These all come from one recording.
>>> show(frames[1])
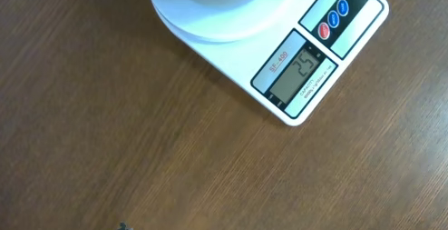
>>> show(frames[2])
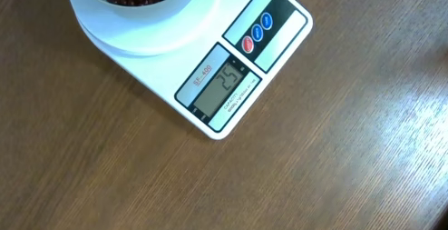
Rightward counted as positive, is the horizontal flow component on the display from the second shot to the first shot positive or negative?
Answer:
positive
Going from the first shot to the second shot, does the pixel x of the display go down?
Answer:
yes
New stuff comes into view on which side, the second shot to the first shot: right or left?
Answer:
left
